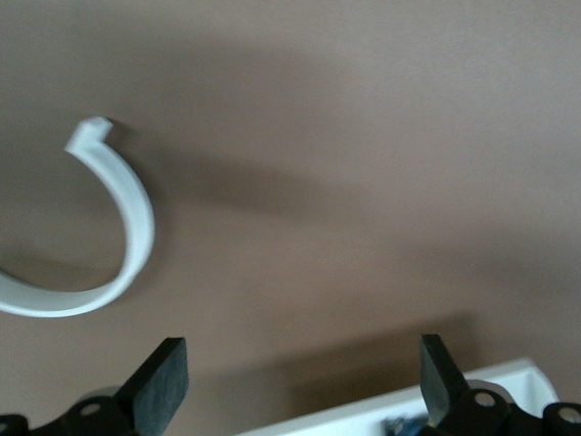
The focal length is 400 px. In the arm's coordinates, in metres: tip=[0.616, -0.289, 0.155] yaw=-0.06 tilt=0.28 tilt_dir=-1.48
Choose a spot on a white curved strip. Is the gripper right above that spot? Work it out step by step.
White curved strip: pixel (21, 298)
Going straight down, the gripper lands at: (307, 199)
Error right in the picture ≈ -0.238 m
Error up in the picture ≈ -0.072 m
Picture right, in the arm's axes = (cos(yaw), sin(yaw)) = (cos(-0.06), sin(-0.06)) = (0.998, -0.060)
Picture up, in the arm's axes = (-sin(yaw), cos(yaw)) = (0.060, 0.998)
Move = error right * picture right + error up * picture up = -0.238 * (0.998, -0.060) + (-0.072) * (0.060, 0.998) = (-0.242, -0.058) m
Target = tip + move = (0.616, -0.289) + (-0.242, -0.058) = (0.374, -0.347) m
Length of the move = sqrt((-0.242)^2 + (-0.058)^2) = 0.249 m
Lined up (within 0.02 m)? 0.249 >= 0.02, so no
